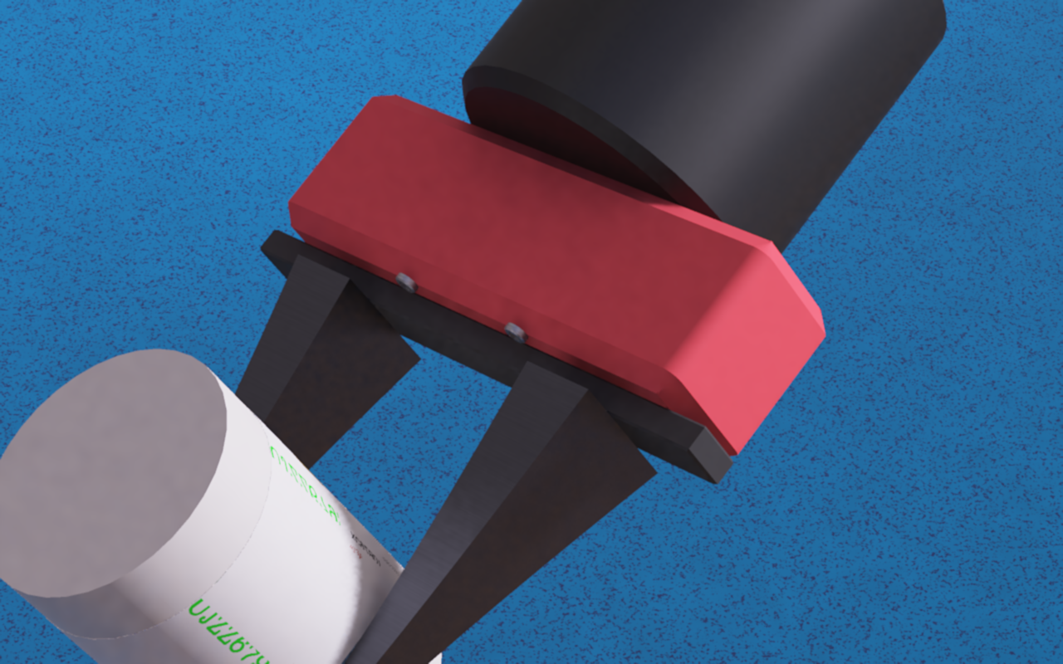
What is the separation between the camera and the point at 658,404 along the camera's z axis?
581 mm

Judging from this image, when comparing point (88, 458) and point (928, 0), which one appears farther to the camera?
point (928, 0)

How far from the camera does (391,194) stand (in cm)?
63.9

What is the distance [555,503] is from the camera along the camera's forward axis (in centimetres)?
58.8

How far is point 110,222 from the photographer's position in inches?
110.02

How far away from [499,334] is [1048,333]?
2.169 metres

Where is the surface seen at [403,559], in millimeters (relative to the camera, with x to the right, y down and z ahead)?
(-101, 179, 2445)

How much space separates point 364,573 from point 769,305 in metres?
0.092

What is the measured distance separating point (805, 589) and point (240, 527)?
6.260 ft

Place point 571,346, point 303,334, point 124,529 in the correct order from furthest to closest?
point 303,334 → point 571,346 → point 124,529

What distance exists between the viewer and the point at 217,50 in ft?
9.973

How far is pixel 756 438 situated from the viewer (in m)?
2.590

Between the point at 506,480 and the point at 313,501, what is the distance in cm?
3.6

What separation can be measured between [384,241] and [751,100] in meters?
0.083

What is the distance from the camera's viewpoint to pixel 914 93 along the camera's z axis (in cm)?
304.0

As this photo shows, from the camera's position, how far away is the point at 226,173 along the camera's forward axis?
286.7 centimetres

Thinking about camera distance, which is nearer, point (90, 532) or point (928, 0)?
point (90, 532)

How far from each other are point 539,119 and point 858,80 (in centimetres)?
6.4

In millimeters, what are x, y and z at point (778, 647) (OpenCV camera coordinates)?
(190, 243, 2384)

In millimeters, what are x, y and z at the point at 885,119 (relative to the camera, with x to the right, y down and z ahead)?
(343, -205, 2999)

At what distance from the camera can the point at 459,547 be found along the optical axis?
58.1 cm

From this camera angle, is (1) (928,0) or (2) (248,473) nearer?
(2) (248,473)

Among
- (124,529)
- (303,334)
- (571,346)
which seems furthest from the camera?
(303,334)
